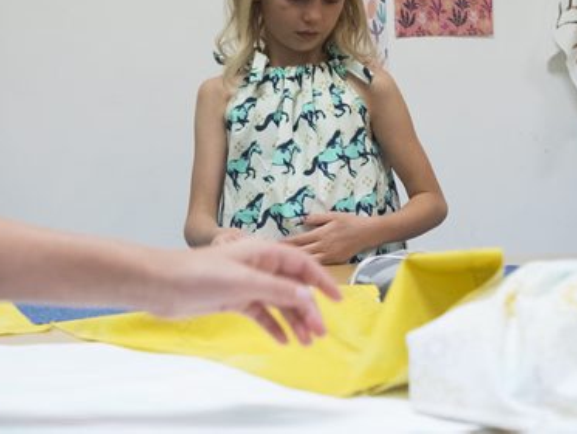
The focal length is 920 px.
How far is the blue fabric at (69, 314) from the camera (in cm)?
95.8
